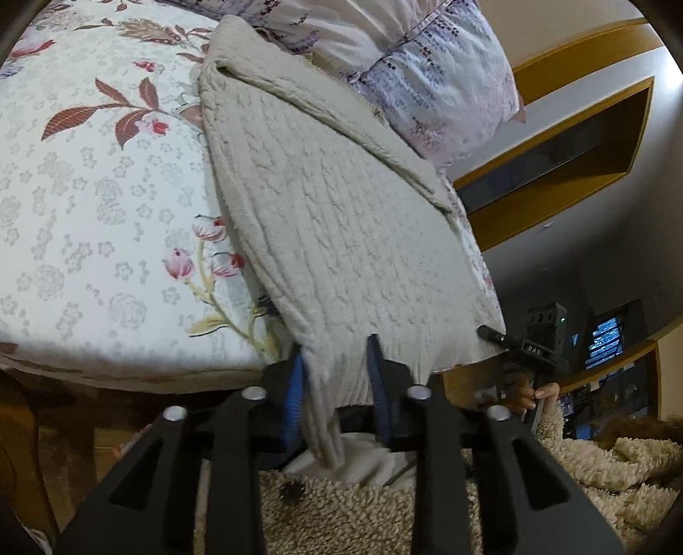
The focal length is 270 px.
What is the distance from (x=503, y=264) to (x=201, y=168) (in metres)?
2.45

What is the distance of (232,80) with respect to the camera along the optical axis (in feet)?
0.52

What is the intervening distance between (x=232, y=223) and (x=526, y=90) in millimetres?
926

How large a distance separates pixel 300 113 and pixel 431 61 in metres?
0.39

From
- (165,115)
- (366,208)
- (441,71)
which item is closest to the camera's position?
(165,115)

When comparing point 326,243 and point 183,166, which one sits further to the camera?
point 326,243

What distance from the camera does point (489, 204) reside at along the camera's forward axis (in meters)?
1.69

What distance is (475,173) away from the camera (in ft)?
2.94

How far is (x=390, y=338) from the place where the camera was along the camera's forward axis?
15.3cm

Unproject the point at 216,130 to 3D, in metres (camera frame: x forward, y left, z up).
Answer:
(0.127, 0.074, 0.087)

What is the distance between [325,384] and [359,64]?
1.548 feet

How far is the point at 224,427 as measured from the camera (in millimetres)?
57

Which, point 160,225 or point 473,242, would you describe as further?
point 473,242

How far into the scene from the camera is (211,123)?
0.13 m

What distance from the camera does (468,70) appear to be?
39.8 cm

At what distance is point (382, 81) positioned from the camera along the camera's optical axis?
0.41 metres

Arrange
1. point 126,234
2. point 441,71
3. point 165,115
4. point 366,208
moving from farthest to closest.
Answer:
1. point 441,71
2. point 366,208
3. point 165,115
4. point 126,234

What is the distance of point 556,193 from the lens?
1.31 meters

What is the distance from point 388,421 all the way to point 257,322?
71 millimetres

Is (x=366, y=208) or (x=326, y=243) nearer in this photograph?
(x=326, y=243)

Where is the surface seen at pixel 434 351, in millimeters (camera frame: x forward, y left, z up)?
(188, -71, -56)

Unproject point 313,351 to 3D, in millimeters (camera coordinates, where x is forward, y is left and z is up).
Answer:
(107, 12, -30)

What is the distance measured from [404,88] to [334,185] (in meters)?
0.42
